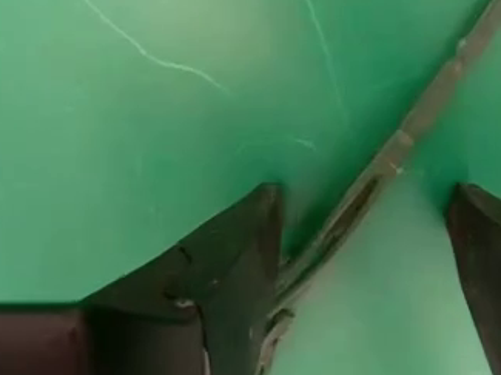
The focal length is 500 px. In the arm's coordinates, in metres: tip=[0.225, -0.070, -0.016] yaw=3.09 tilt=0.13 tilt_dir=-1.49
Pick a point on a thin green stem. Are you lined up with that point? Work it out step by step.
Thin green stem: at (492, 11)
Where the gripper would land: (373, 202)
Gap right in the image ≈ 0.024 m
Gap up in the image ≈ 0.040 m
Image right, in the arm's axes = (cos(yaw), sin(yaw)) = (cos(3.09), sin(3.09)) = (-0.999, 0.052)
Image up, in the arm's axes = (-sin(yaw), cos(yaw)) = (-0.052, -0.999)
Move = gap right * image right + gap up * image up = 0.024 * (-0.999, 0.052) + 0.040 * (-0.052, -0.999) = (-0.026, -0.039) m
Goal = tip + move = (0.225, -0.070) + (-0.026, -0.039) = (0.199, -0.109) m
Distance to move = sqrt((-0.026)^2 + (-0.039)^2) = 0.047 m
Lined up (within 0.02 m)? 0.047 >= 0.02, so no
